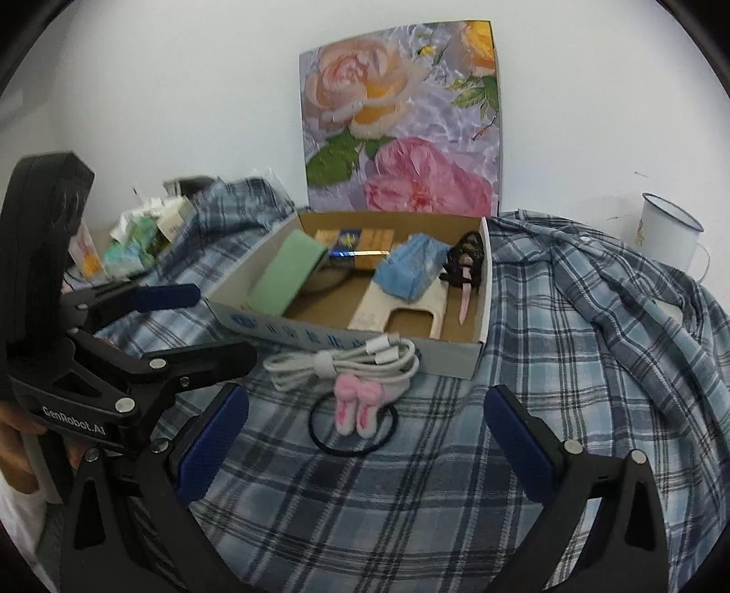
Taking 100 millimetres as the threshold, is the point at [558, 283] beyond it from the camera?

Yes

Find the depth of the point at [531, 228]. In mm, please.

264 millimetres

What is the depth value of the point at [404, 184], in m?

0.35 metres

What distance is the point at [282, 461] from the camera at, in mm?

147 millimetres

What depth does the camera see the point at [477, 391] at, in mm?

158 millimetres

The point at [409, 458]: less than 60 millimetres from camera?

No

